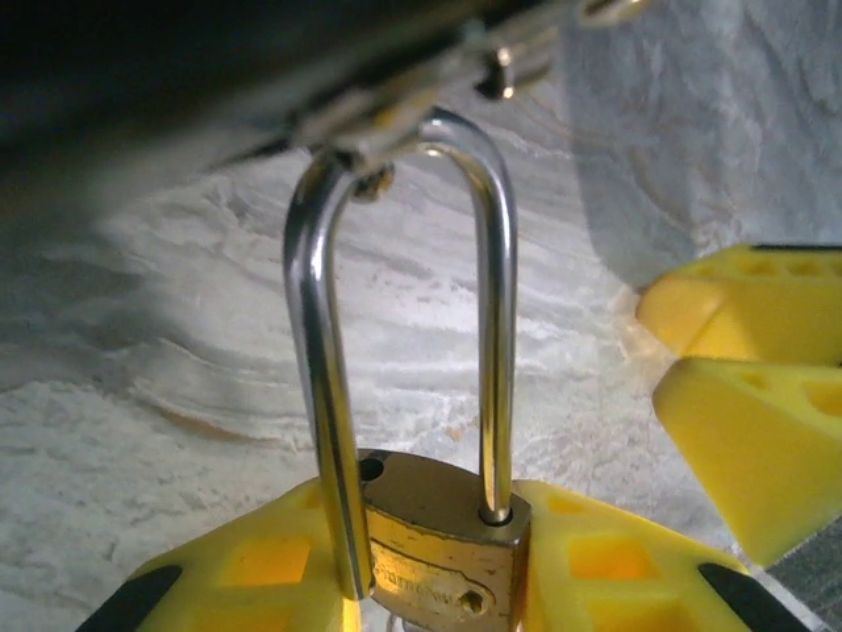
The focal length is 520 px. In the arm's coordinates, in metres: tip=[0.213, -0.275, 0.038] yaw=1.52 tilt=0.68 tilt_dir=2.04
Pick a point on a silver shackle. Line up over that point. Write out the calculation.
Silver shackle: at (496, 435)
Where the gripper would land: (370, 465)
Error right in the image ≈ -0.009 m, after correcting for the viewing angle (in raw pixels, the point is right of the landing spot)
Error up in the image ≈ 0.024 m
Image right, in the arm's axes = (cos(yaw), sin(yaw)) = (cos(1.52), sin(1.52)) = (0.051, 0.999)
Image up, in the arm's axes = (-sin(yaw), cos(yaw)) = (-0.999, 0.051)
Move = error right × image right + error up × image up = -0.009 × (0.051, 0.999) + 0.024 × (-0.999, 0.051) = (-0.024, -0.008) m
New position = tip + move = (0.213, -0.275) + (-0.024, -0.008) = (0.189, -0.283) m
Distance to move = √((-0.024)² + (-0.008)²) = 0.025 m
Lined up before the move (within 0.02 m)? 0.025 ≥ 0.02, so no
